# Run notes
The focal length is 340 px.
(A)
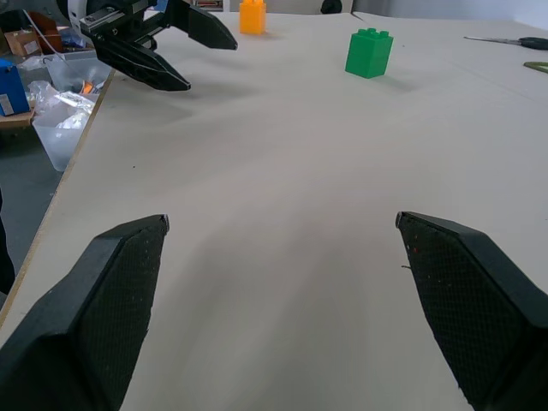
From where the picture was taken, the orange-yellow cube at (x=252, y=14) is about 47.6 centimeters away.
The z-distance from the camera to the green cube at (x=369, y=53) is 33.6 centimeters.
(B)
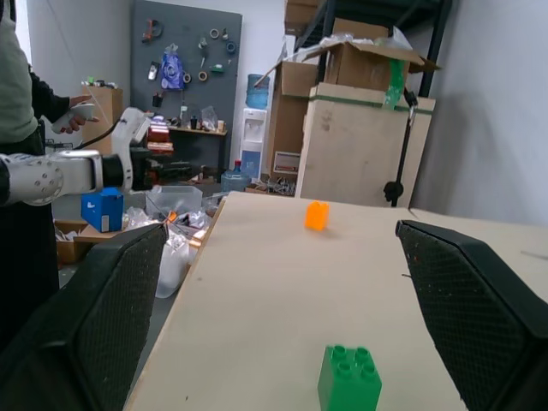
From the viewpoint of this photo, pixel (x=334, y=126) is 117.9 centimeters away.
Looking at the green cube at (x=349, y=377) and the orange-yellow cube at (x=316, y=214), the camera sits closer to the green cube.
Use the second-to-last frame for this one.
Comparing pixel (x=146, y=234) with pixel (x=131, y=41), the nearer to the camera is pixel (x=146, y=234).
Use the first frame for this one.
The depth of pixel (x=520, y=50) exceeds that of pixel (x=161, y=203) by 33.8 centimeters.
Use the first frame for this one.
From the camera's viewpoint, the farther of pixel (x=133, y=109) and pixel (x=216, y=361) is pixel (x=133, y=109).
